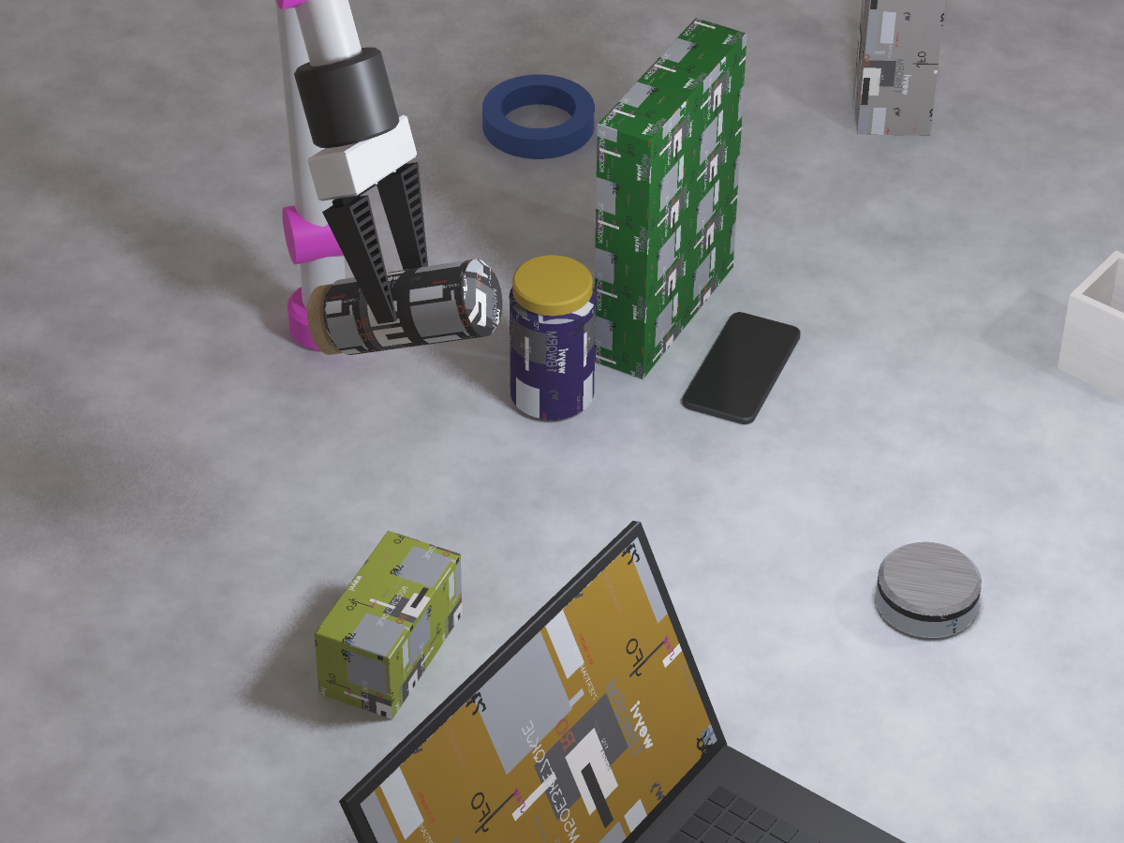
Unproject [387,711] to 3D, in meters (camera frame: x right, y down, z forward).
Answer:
(-0.139, 0.231, 2.161)

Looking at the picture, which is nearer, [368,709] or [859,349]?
[368,709]

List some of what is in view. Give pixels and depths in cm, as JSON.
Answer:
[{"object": "jar", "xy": [417, 307], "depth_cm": 208.6}, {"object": "can", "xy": [928, 589], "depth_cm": 222.8}]

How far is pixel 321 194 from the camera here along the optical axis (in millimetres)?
2050

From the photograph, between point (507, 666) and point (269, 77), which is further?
point (269, 77)

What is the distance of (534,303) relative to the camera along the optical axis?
2345 millimetres

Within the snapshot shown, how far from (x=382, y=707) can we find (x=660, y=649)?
0.796ft

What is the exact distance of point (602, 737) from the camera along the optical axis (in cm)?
202.6

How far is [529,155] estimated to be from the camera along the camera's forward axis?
2725 millimetres

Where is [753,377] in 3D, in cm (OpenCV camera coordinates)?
(17.4, -4.0, 246.7)

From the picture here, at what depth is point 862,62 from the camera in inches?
107.18

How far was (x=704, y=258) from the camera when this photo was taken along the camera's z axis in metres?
2.517

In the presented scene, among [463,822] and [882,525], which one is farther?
[882,525]

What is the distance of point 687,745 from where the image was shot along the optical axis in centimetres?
209.7

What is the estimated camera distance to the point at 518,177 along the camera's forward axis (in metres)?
2.704

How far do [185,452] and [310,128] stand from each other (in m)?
0.437

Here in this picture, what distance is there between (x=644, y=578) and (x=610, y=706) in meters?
0.101

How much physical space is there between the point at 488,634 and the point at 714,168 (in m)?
0.503
